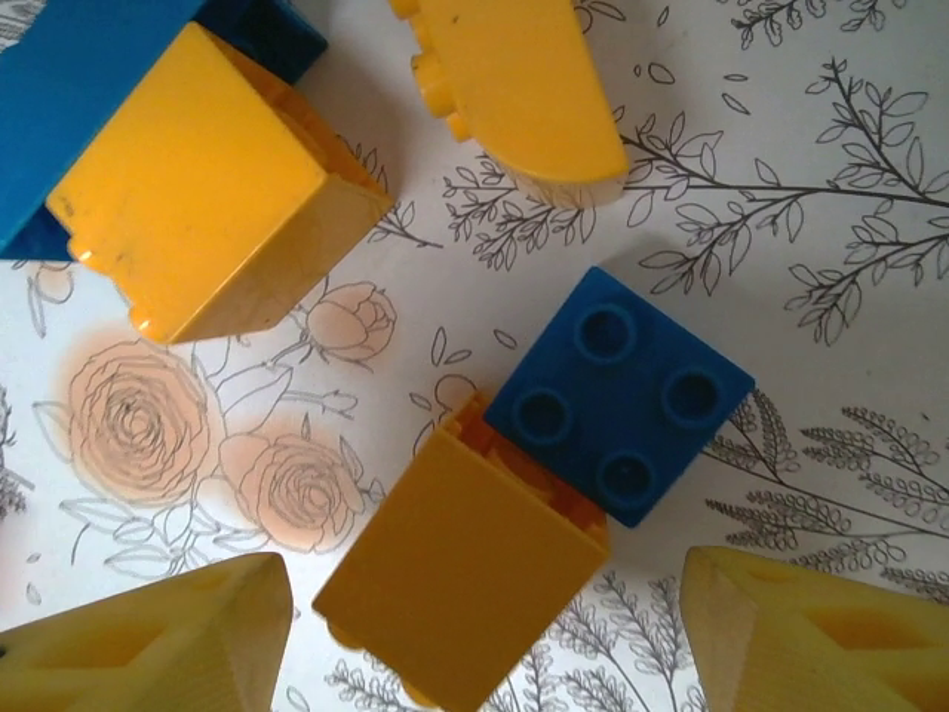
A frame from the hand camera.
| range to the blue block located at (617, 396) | 9 cm. |
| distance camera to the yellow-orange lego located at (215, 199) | 9 cm. |
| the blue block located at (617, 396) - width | 3 cm. |
